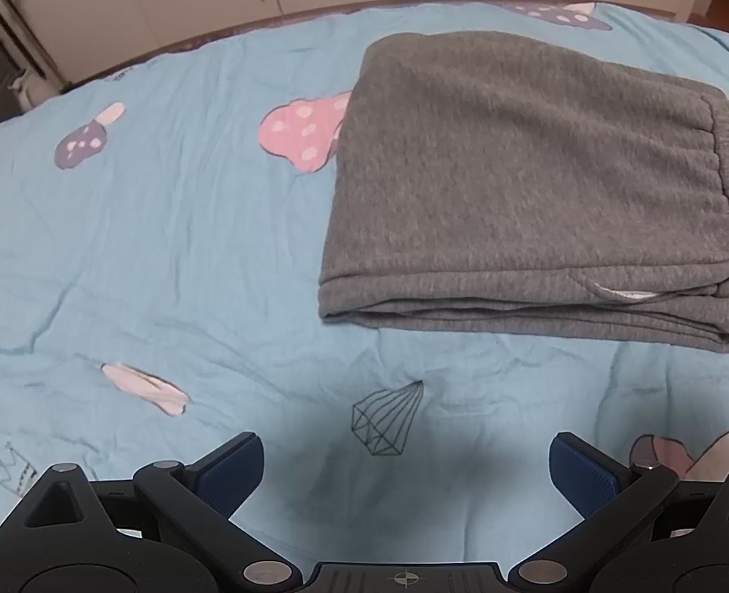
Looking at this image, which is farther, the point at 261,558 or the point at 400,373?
the point at 400,373

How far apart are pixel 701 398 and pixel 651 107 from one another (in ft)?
0.662

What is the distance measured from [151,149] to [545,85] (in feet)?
1.199

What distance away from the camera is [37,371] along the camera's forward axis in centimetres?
34.4

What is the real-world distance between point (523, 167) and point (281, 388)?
212 mm

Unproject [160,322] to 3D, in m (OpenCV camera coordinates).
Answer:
(-0.161, 0.018, 0.339)

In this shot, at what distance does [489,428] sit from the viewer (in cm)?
27.3

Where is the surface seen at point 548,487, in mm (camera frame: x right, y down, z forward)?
(112, 118, 252)

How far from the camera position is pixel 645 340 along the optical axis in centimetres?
26.3

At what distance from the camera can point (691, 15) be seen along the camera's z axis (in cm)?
94.4

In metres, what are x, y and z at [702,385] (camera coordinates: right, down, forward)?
(0.232, 0.059, 0.253)

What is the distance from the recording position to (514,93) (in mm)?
273

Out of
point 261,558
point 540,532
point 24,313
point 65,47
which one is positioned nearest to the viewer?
point 261,558

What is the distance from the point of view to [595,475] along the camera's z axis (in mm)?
102

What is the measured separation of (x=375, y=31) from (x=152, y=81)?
0.870ft

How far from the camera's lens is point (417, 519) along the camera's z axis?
260 millimetres

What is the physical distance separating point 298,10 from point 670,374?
1172 millimetres

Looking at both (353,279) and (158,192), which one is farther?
(158,192)

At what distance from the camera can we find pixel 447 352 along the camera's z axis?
0.296 m

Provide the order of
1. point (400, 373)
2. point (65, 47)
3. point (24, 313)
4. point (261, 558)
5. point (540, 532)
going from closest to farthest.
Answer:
point (261, 558) → point (540, 532) → point (400, 373) → point (24, 313) → point (65, 47)

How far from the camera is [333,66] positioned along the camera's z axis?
16.38 inches

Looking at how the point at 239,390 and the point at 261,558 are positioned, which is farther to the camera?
the point at 239,390

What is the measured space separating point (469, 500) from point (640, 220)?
20.1 centimetres
